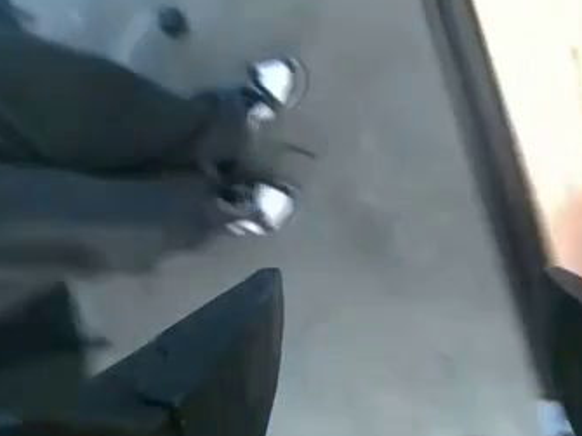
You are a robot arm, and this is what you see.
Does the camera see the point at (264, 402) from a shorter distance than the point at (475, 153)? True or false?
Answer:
true
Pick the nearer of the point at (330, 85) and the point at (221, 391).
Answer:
the point at (221, 391)
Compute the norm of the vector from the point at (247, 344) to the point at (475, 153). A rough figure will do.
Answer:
~0.18 meters
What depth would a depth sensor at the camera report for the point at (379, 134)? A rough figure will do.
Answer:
~1.09 meters
